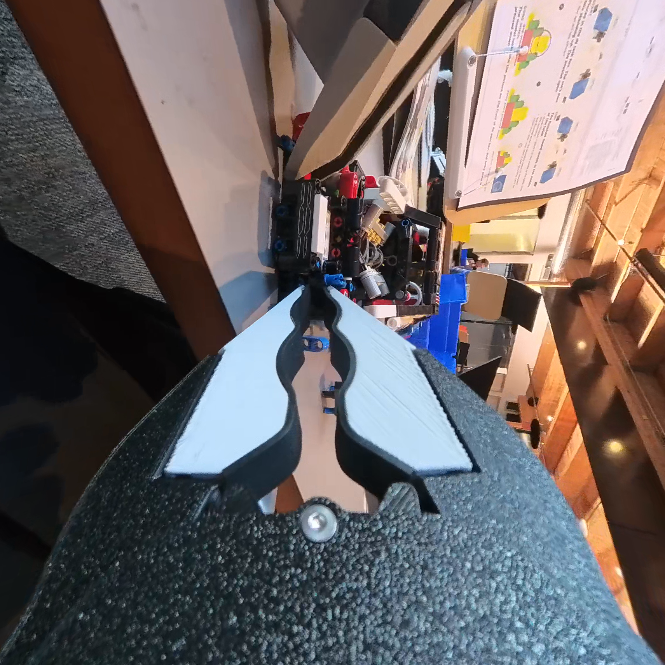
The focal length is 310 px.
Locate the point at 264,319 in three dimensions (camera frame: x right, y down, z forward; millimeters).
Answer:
(-24, -5, 110)

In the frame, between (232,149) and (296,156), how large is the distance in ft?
0.095

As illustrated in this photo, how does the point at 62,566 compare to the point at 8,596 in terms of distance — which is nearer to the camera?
the point at 62,566

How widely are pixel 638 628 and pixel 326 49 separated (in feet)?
15.474

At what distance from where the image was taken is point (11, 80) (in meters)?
0.519

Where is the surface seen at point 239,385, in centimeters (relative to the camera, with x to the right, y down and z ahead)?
(-2.5, 1.4, 8.3)

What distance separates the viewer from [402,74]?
0.457ft

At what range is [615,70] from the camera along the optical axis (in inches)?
20.28

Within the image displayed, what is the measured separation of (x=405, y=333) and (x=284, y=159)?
7.58 inches

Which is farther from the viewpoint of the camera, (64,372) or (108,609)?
(64,372)

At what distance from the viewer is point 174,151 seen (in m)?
0.092

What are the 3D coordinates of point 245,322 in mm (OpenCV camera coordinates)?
(-38, -5, 135)

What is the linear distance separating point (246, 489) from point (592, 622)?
0.183ft

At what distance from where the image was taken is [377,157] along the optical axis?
309 millimetres

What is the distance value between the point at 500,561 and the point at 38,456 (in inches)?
6.82

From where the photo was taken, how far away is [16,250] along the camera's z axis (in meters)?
0.141

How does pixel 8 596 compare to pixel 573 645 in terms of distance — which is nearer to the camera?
pixel 573 645

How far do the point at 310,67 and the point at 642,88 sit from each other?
76.4 cm

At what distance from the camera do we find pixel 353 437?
0.071 meters

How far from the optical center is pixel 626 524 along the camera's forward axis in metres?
3.460

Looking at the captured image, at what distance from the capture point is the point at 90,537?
0.173 ft
